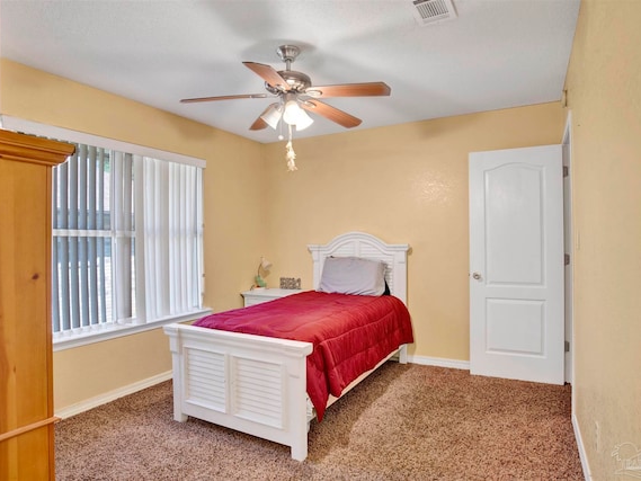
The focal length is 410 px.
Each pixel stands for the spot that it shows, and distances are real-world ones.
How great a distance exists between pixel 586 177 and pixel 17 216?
231cm

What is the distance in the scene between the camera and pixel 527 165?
3580mm

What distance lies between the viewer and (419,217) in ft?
13.8

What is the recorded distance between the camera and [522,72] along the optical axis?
9.88 feet

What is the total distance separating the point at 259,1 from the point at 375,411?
2662mm

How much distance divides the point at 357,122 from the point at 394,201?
153cm

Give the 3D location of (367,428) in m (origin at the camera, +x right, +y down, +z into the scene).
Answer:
(0.31, 1.22, 2.69)

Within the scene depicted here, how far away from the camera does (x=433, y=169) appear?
13.5 feet

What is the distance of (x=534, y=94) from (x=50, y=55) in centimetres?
359

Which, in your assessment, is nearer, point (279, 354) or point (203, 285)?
point (279, 354)

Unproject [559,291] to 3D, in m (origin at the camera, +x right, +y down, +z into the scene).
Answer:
(1.98, 0.42, 3.46)

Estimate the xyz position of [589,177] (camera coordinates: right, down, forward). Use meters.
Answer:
(1.26, -0.29, 1.95)

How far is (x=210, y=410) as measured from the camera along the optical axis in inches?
104

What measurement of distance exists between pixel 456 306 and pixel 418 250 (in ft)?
2.14

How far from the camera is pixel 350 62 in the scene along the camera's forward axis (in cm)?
279

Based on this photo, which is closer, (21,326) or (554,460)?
(21,326)

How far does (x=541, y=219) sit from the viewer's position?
3.54 metres

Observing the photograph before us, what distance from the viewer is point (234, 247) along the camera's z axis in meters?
4.58

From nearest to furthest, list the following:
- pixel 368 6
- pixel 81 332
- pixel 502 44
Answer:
pixel 368 6 < pixel 502 44 < pixel 81 332

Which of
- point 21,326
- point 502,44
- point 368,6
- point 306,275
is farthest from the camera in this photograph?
point 306,275

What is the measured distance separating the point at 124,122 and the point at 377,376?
3068 mm

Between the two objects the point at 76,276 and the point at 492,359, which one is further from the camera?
the point at 492,359

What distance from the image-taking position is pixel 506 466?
2230 mm
